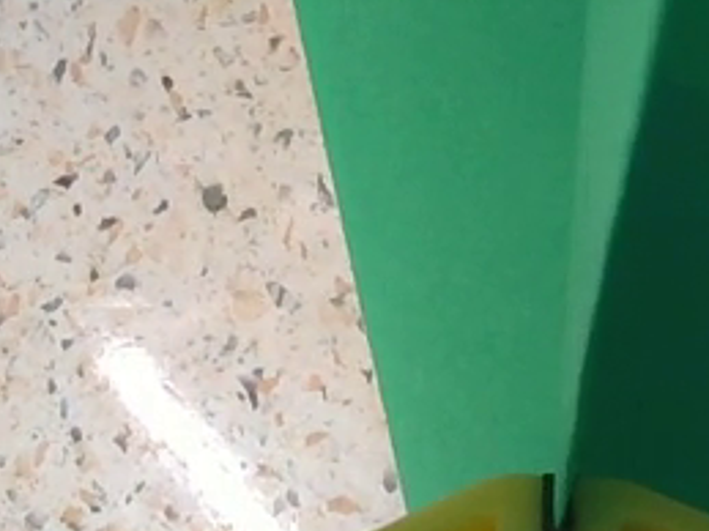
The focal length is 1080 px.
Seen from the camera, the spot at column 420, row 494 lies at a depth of 13 cm.
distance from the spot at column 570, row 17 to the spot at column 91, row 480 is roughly 8 cm
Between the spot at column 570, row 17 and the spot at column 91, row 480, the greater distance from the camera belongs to the spot at column 91, row 480.
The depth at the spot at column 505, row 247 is 12 cm.
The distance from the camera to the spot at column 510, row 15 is 12 cm.
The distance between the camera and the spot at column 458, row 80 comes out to 13 cm.
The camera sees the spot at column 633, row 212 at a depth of 11 cm.
